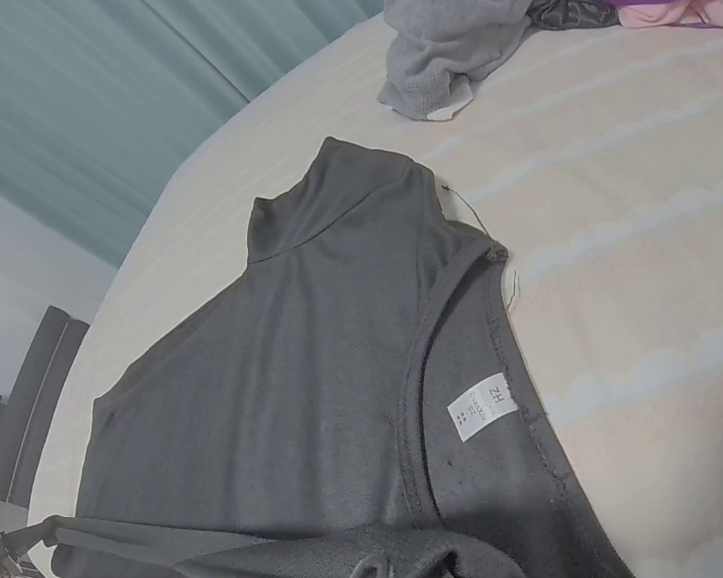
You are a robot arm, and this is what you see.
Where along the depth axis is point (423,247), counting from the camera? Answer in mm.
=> 219 mm from the camera.
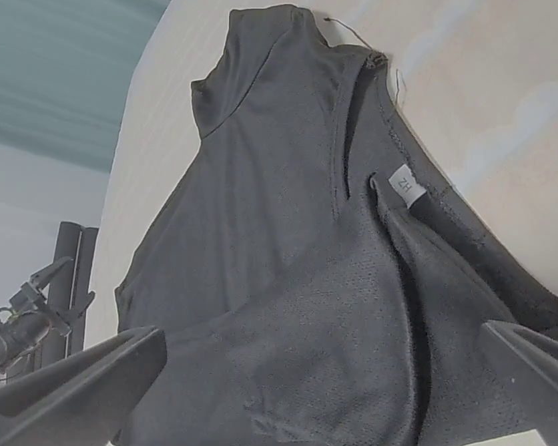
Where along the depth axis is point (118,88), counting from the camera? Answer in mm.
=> 1908 mm from the camera.
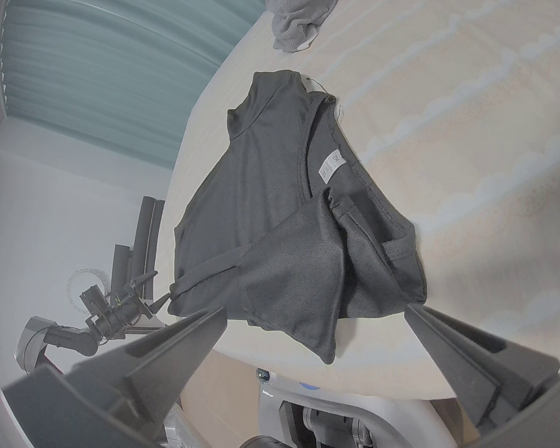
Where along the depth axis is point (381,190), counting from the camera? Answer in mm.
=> 137 mm from the camera.
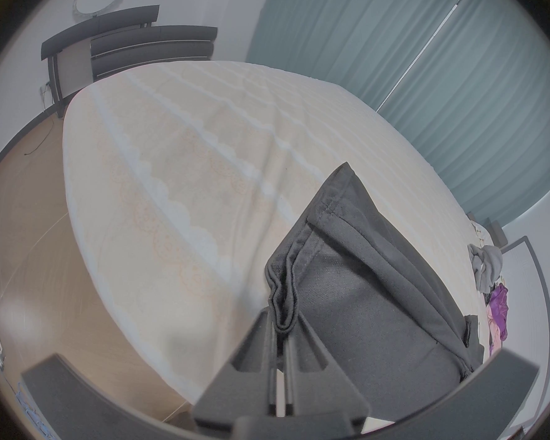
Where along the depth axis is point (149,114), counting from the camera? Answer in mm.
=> 148 mm from the camera.
